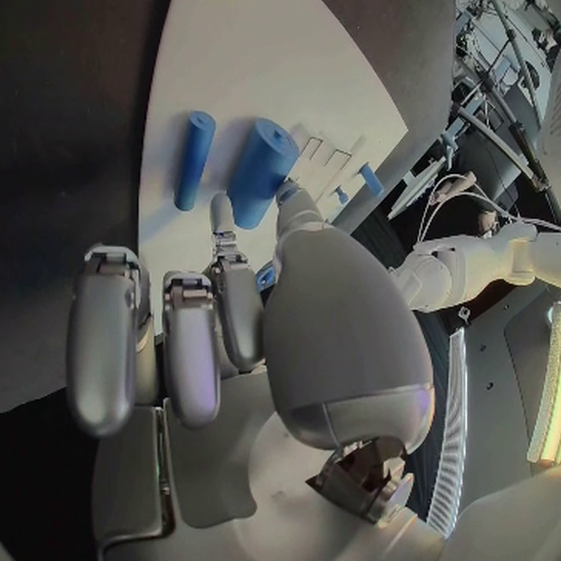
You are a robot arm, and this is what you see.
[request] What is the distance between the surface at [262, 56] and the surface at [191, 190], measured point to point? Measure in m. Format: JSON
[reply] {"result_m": 0.070}
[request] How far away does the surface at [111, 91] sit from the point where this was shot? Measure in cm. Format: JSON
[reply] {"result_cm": 5.3}
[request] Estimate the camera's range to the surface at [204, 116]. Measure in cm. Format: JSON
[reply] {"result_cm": 8.3}
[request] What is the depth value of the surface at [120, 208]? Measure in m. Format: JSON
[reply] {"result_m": 0.101}
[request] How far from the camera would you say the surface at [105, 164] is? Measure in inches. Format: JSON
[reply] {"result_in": 2.9}
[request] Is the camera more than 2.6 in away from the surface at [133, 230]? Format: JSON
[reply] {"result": true}
